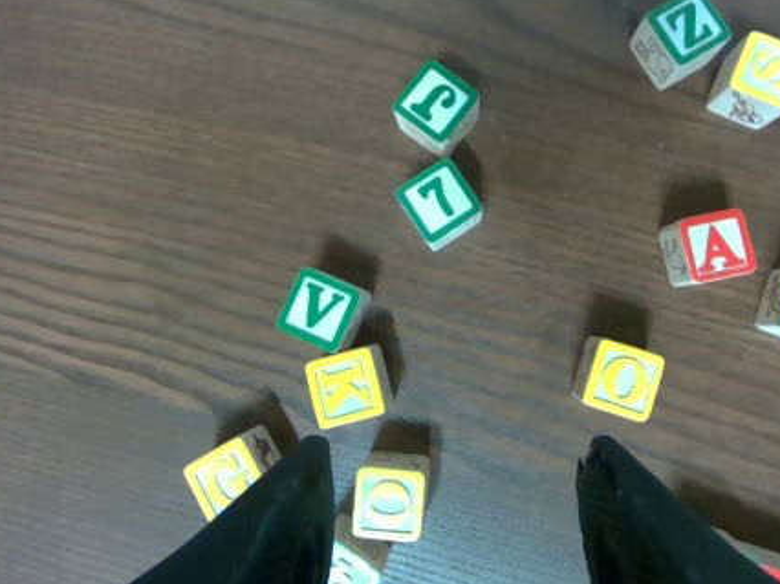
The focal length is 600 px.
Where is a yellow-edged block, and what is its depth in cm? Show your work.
Pixel: (350, 396)
Opposite edges: (312, 396), (387, 377)
Apparent span = √((387 - 312)² + (396 - 377)²) = 77 px
True span ≈ 3.3 cm
Distance from the camera = focal length × true span / apparent span = 600 × 3.3 / 77 = 25.7 cm
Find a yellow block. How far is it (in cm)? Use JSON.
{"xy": [773, 61], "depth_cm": 26.9}
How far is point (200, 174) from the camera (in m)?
0.303
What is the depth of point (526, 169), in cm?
29.8
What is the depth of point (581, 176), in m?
0.297
